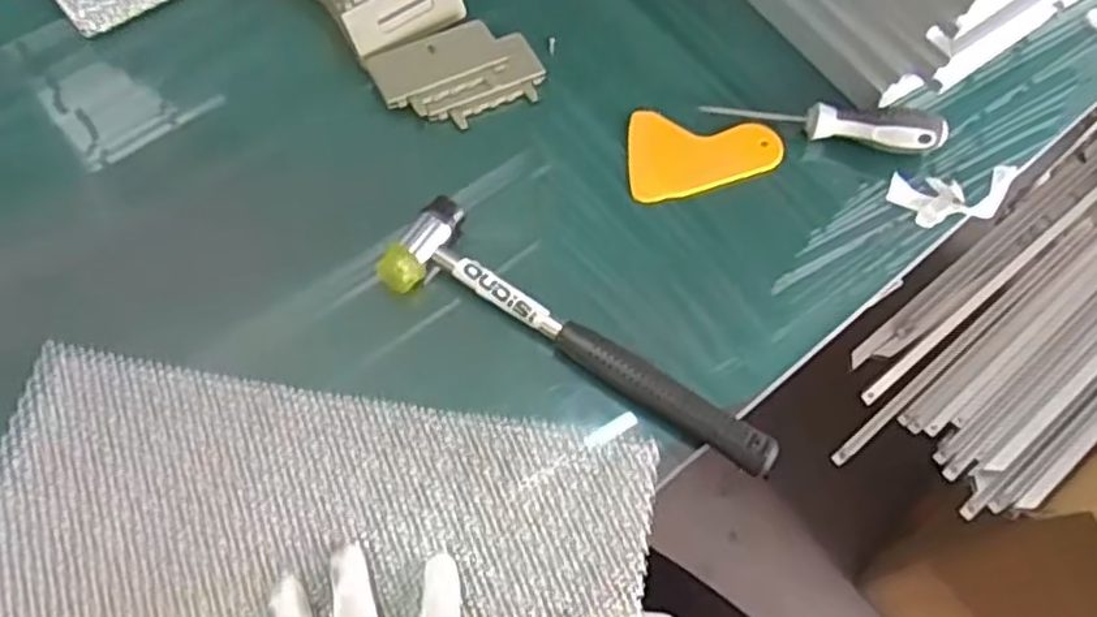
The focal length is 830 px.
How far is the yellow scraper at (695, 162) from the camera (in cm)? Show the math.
Edge pixels: (626, 156), (783, 156)
True size ≈ 10.3 cm
Size in the image = 783 - 626 = 157 px
Depth = focal length × true size / size in the image = 830 × 10.3 / 157 = 54.5 cm
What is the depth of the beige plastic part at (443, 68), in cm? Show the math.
Edge pixels: (384, 103), (533, 49)
True size ≈ 10.5 cm
Size in the image = √((533 - 384)² + (103 - 49)²) = 158 px
Depth = focal length × true size / size in the image = 830 × 10.5 / 158 = 55.2 cm
